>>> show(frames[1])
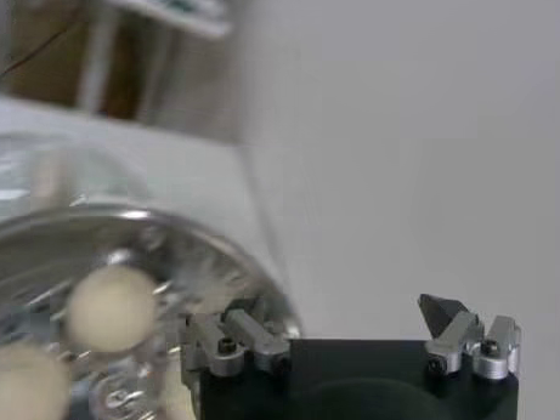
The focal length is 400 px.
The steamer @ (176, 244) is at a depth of 42.7 cm.
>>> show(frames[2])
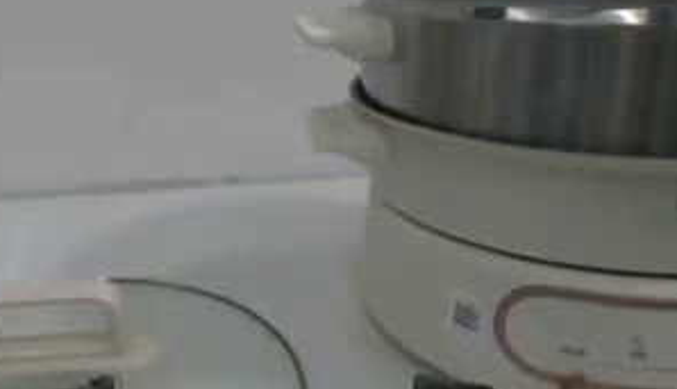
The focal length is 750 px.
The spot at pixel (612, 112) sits 33.5 cm from the camera.
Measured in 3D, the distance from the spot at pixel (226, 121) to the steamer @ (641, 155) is 47.4 cm.
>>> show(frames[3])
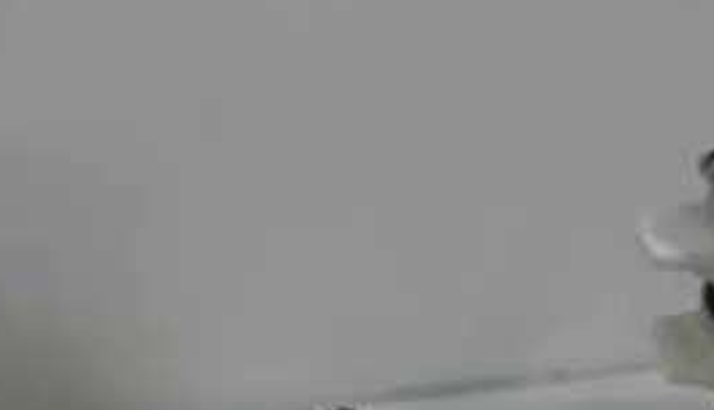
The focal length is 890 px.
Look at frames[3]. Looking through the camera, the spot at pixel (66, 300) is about 79.1 cm away.
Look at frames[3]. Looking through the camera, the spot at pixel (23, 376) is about 80.9 cm away.
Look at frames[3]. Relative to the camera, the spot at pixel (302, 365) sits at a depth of 78.0 cm.
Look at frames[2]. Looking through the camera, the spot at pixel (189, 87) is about 72.3 cm away.
